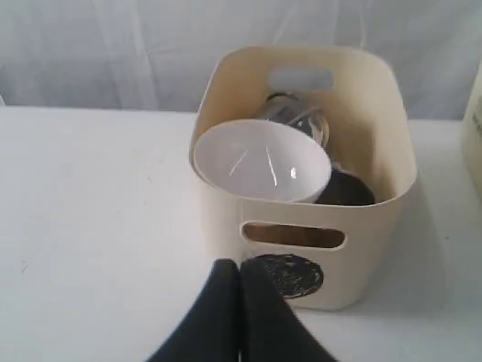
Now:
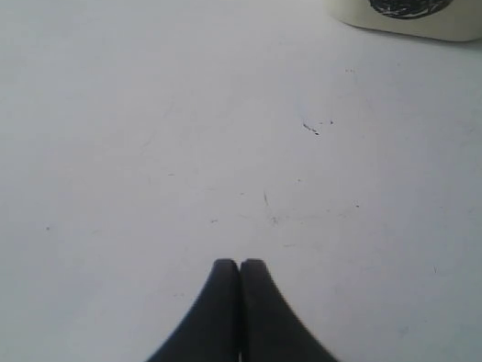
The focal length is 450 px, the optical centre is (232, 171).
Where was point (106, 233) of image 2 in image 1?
out of view
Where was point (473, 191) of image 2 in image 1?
out of view
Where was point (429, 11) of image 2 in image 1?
[302, 294]
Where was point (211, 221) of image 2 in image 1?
out of view
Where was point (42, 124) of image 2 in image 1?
out of view
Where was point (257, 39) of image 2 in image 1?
[153, 327]
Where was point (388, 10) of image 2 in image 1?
hidden
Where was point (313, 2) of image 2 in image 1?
[205, 265]
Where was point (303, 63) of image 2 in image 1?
hidden
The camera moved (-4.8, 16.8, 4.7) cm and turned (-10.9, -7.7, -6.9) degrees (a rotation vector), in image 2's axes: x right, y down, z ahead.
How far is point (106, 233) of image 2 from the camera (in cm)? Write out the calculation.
Match in image 1: out of view, so can't triangulate
Estimated depth ≈ 25.2 cm
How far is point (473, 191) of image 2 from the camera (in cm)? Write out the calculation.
Match in image 1: out of view, so can't triangulate
Estimated depth ≈ 27.7 cm
